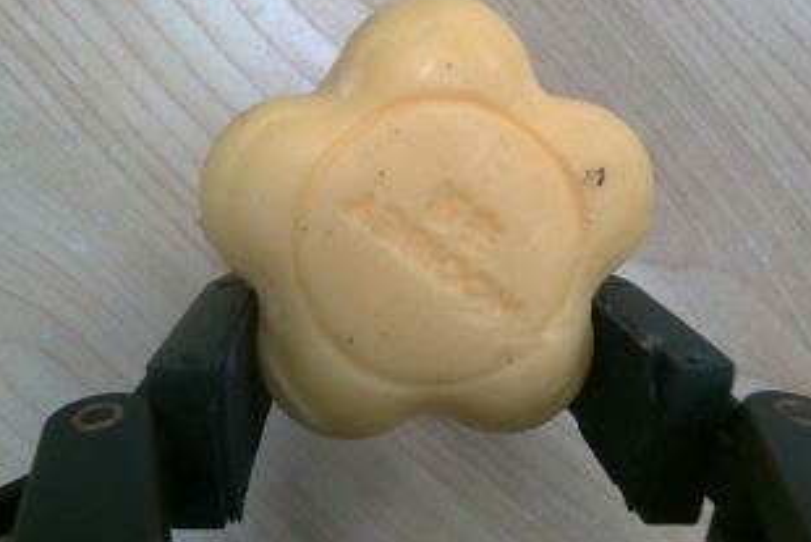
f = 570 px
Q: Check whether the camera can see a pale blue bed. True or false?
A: false
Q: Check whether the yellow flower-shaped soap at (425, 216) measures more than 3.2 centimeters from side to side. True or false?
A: true
